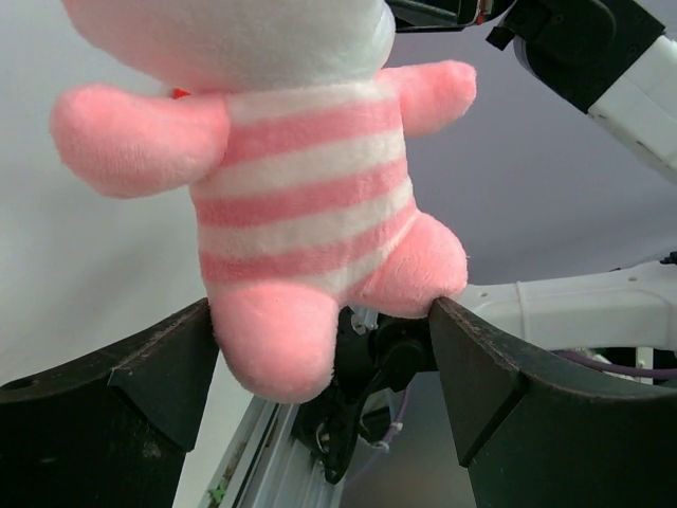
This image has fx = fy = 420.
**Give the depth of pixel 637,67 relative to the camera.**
The camera depth at pixel 637,67 is 24.5 centimetres.

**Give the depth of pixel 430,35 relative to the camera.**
The camera depth at pixel 430,35 is 54.3 centimetres.

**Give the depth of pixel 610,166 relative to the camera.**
The camera depth at pixel 610,166 is 57.5 centimetres.

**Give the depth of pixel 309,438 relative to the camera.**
The camera depth at pixel 309,438 is 38.7 centimetres.

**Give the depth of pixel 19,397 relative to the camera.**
The camera depth at pixel 19,397 is 6.5 centimetres.

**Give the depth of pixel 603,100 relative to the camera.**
The camera depth at pixel 603,100 is 25.6 centimetres.

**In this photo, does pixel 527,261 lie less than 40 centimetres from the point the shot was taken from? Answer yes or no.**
No

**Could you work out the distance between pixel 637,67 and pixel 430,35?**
Taking depth into account, pixel 637,67 and pixel 430,35 are 35.4 centimetres apart.

